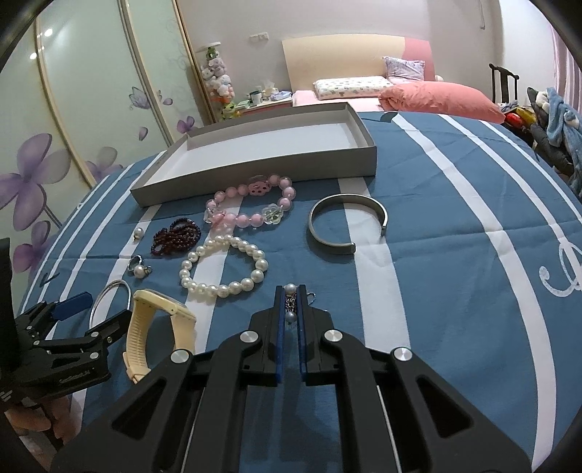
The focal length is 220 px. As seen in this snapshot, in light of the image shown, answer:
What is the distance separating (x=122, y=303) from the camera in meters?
0.169

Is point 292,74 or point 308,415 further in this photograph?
point 292,74

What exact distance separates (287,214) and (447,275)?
14.8cm

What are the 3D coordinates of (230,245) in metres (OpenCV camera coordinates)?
(-0.054, 0.008, 0.195)

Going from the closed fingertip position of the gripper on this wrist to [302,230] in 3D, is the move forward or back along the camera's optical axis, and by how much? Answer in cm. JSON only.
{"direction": "forward", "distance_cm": 6.1}

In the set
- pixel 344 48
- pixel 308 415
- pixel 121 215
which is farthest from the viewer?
pixel 344 48

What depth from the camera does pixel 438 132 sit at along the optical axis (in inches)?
11.50

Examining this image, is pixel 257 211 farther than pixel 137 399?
Yes

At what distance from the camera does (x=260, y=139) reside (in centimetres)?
35.6

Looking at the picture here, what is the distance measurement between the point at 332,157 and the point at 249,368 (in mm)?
201

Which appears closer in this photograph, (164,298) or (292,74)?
(164,298)

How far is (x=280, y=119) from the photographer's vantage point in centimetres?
37.2

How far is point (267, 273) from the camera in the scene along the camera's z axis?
167mm

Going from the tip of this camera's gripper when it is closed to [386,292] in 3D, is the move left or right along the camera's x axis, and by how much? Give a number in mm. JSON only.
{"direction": "right", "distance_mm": 63}

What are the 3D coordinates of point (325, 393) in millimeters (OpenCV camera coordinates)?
(19, 87, 101)

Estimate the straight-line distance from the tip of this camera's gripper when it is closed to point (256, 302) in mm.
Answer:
34

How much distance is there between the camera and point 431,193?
0.632 feet

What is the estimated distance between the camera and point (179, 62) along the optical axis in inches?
54.73

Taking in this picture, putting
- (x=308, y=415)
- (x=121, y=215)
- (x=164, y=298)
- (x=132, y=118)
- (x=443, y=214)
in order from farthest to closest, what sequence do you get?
(x=132, y=118) → (x=121, y=215) → (x=443, y=214) → (x=164, y=298) → (x=308, y=415)

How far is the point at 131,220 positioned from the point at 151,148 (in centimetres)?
133.4

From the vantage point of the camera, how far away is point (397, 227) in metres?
0.172

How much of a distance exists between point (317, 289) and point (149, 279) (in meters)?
0.158

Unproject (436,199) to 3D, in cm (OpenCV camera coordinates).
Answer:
(14.3, -3.6, 18.6)

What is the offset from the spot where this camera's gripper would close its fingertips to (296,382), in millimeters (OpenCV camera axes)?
(2, 47, -20)

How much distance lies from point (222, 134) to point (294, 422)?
44.8 cm

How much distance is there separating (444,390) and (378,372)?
24mm

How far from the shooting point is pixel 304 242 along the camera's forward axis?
18.1 centimetres
